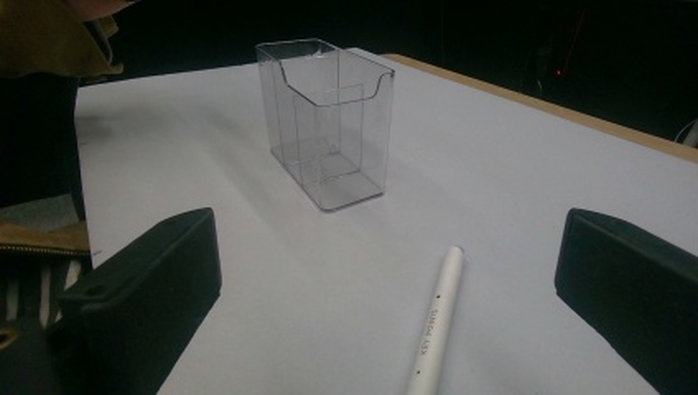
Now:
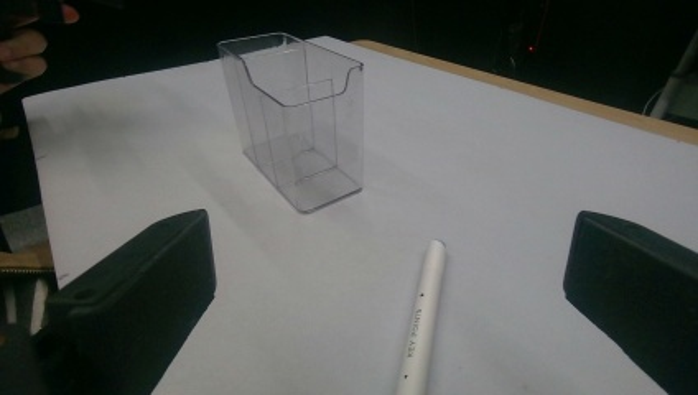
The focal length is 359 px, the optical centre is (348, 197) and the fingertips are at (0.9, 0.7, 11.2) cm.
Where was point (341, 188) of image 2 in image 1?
[364, 191]
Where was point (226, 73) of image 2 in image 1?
[262, 74]
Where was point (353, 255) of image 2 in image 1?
[372, 255]
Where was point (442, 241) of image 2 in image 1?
[460, 247]
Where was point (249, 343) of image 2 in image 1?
[266, 335]
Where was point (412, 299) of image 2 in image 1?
[428, 300]
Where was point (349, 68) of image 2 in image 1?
[380, 74]
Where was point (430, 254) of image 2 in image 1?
[448, 258]
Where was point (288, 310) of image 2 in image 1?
[307, 305]
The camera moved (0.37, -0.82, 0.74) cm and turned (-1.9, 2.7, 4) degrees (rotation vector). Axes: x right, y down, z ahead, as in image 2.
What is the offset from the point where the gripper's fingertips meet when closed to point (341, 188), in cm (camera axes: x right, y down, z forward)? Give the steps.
Same point in image 1: (364, 191)
Lens distortion: small
Without the rotation = (364, 191) rotated by (1.9, -2.7, -4) degrees = (346, 179)
Disparity in y = 179 - 188 = -9 px, too small to triangulate
Depth ≈ 28.3 cm
Right of the camera = (x - centre x) × depth / focal length = (341 - 348) × 28.3 / 359 = -0.6 cm
Down from the camera = (y - centre y) × depth / focal length = (188 - 197) × 28.3 / 359 = -0.7 cm
From the fingertips = (right, down, depth) - fingertips = (-0.6, -0.7, 28.3) - (0.9, 0.7, 11.2) = (-1.5, -1.4, 17.1) cm
Between the fingers? no
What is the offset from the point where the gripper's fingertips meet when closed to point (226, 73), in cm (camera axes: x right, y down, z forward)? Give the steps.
Same point in image 1: (262, 74)
Lens distortion: small
Without the rotation = (262, 74) rotated by (1.9, -2.7, -4) degrees = (234, 66)
Disparity in x = 234 - 226 = 8 px, too small to triangulate
Depth ≈ 29.0 cm
Right of the camera = (x - centre x) × depth / focal length = (226 - 348) × 29.0 / 359 = -9.9 cm
Down from the camera = (y - centre y) × depth / focal length = (73 - 197) × 29.0 / 359 = -10.0 cm
From the fingertips = (right, down, depth) - fingertips = (-9.9, -10.0, 29.0) - (0.9, 0.7, 11.2) = (-10.8, -10.7, 17.8) cm
Between the fingers? no
